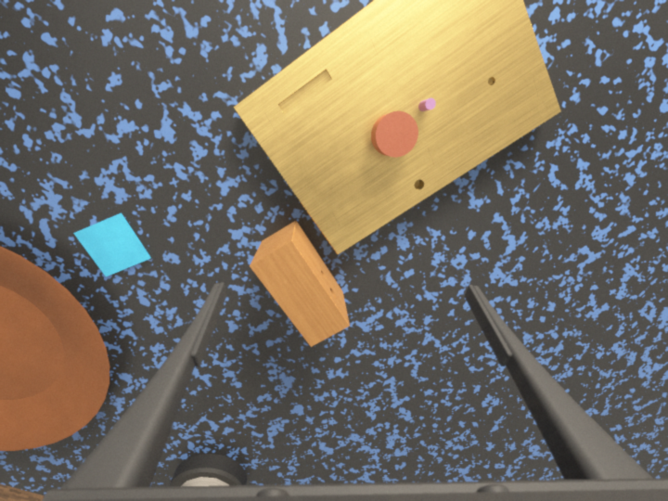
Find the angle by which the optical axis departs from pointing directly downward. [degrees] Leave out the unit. 20
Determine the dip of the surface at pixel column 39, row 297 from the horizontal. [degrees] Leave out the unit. 18
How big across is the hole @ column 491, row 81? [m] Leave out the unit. 0.006
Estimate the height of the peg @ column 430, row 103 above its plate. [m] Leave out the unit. 0.016
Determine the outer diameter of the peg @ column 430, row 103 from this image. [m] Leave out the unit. 0.008
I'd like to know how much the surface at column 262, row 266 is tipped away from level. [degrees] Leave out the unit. 1
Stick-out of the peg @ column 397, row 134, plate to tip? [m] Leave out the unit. 0.019
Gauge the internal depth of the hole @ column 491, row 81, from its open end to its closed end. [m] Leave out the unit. 0.003
